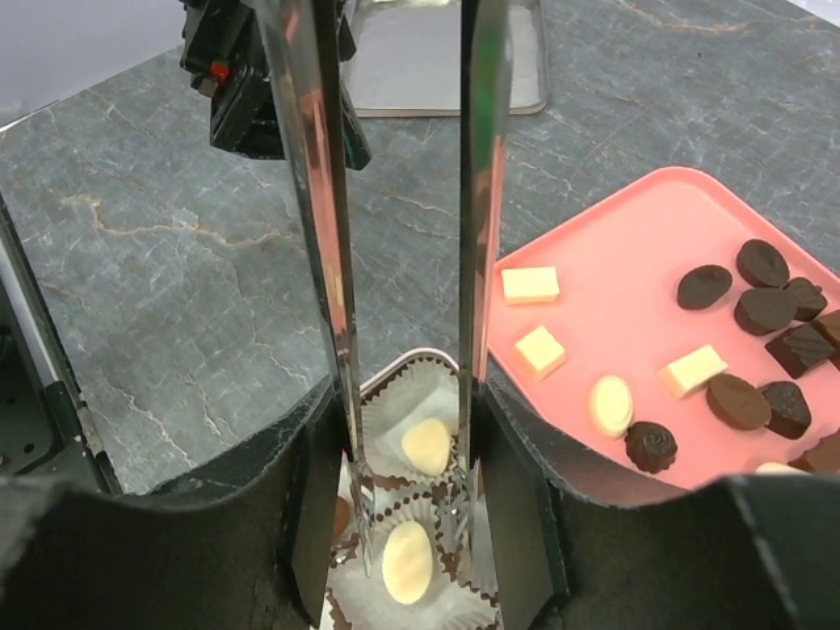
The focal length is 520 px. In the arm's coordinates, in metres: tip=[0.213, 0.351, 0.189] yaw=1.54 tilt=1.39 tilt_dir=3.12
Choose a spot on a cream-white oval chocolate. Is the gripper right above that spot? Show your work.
Cream-white oval chocolate: at (408, 562)
Where the gripper would land: (429, 489)
Error right in the picture ≈ -0.011 m
Error up in the picture ≈ -0.035 m
Picture right, in the arm's axes = (cos(yaw), sin(yaw)) = (cos(1.54), sin(1.54)) = (0.031, 1.000)
Picture up, in the arm's axes = (-sin(yaw), cos(yaw)) = (-1.000, 0.031)
Move = error right × picture right + error up × picture up = -0.011 × (0.031, 1.000) + (-0.035) × (-1.000, 0.031) = (0.035, -0.012) m
New position = tip + move = (0.213, 0.351) + (0.035, -0.012) = (0.248, 0.339) m
Length of the move = √(0.035² + (-0.012)²) = 0.037 m
Lined up (within 0.02 m)? 0.037 ≥ 0.02, so no
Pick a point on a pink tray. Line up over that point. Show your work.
Pink tray: at (617, 261)
Where the gripper would land: (429, 489)
Error right in the picture ≈ 0.134 m
Error up in the picture ≈ 0.157 m
Picture right, in the arm's axes = (cos(yaw), sin(yaw)) = (cos(1.54), sin(1.54)) = (0.031, 1.000)
Picture up, in the arm's axes = (-sin(yaw), cos(yaw)) = (-1.000, 0.031)
Move = error right × picture right + error up × picture up = 0.134 × (0.031, 1.000) + 0.157 × (-1.000, 0.031) = (-0.153, 0.139) m
New position = tip + move = (0.213, 0.351) + (-0.153, 0.139) = (0.060, 0.490) m
Length of the move = √((-0.153)² + 0.139²) = 0.207 m
Already lined up (within 0.02 m)? 0.207 ≥ 0.02, so no
